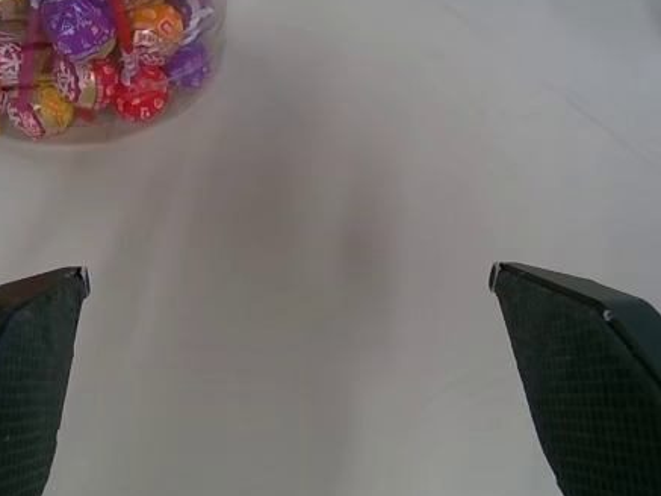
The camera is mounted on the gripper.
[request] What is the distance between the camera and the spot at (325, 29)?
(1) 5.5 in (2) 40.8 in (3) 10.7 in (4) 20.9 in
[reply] 3
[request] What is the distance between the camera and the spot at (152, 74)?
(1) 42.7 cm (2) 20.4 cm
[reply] 2
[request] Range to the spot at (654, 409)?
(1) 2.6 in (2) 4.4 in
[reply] 1
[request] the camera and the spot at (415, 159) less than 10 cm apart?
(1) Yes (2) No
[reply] 2
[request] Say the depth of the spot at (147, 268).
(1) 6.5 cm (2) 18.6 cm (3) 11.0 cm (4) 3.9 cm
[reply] 2
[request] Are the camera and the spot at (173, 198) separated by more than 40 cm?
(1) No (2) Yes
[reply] 1
